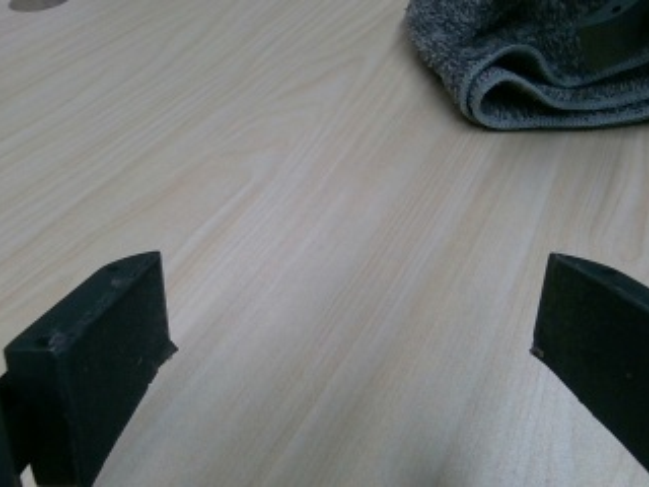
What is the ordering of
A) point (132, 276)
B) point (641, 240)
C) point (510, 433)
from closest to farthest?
point (132, 276) < point (510, 433) < point (641, 240)

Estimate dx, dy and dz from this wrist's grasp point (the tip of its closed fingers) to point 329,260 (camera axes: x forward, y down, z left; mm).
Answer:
(63, -1, 4)

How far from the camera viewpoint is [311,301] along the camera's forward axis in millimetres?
165

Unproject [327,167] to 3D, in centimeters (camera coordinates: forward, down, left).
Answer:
(21.3, -3.7, -0.1)

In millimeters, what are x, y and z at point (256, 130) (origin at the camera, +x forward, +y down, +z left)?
(234, -60, 36)

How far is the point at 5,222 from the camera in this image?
0.19 meters

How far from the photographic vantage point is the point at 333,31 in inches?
12.04

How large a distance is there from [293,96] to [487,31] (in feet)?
0.38

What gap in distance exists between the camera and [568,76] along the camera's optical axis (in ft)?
0.77

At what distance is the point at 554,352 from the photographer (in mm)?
94

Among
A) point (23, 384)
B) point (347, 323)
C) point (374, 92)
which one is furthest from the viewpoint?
point (374, 92)

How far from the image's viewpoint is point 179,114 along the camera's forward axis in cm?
24.4

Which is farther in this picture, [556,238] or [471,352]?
[556,238]

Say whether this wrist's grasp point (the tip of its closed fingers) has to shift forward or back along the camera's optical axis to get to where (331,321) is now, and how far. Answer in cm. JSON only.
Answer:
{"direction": "forward", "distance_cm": 4.5}

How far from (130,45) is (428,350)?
0.28 m

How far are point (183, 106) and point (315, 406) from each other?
0.616 feet

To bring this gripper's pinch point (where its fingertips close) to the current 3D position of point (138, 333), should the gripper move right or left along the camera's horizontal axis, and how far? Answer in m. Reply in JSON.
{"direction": "left", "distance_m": 0.041}

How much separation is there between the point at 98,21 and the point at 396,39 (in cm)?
22.4

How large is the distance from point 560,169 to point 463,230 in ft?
0.21

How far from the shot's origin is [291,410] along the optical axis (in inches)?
5.46

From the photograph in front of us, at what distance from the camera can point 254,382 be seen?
0.14 m

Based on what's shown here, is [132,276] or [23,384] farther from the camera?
[132,276]

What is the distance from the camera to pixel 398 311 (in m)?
0.16

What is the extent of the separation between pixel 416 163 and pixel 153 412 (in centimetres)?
15.6

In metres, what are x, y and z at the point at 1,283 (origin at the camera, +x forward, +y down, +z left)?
(0.172, 0.016, 0.130)

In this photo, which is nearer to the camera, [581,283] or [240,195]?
[581,283]

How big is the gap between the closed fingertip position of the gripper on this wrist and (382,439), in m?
0.06
